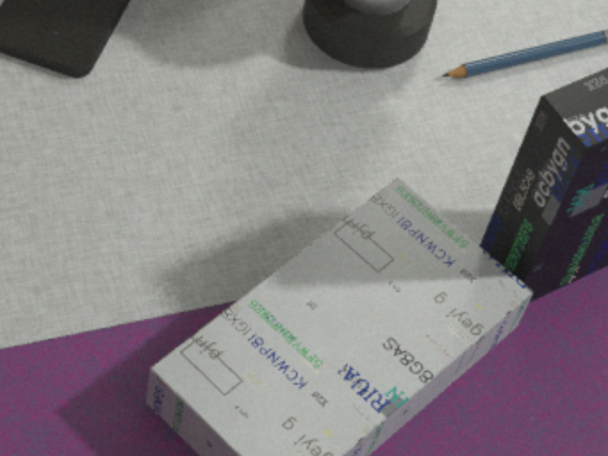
Prompt: depth from camera for the box at pixel <336, 351>
Answer in centimeters. A rough figure will do.
Response: 86

Prompt: is the pen at pixel <535, 54> further away than 40 cm from cam
True or false?
Response: true

Prompt: Compute the norm of the vector from the box at pixel <336, 351> to the pen at pixel <535, 54>. Answer in centimeters. A rough figure will do.
Response: 28

Prompt: what's the real distance the spot at pixel <270, 15> to the spot at pixel <510, 182>
Answer in centimeters. A rough figure will do.
Response: 24

Prompt: Has the spot at pixel <444, 236> got more than 230 cm of space between it and the camera? True or false?
Response: false

Prompt: Find the distance between the spot at pixel <243, 382> and the camera. Answer in centimeters. A rough figure will do.
Response: 84

Prompt: Let me know the depth of the spot at pixel <384, 166>. Answer in centimeters. A rough figure will do.
Response: 98

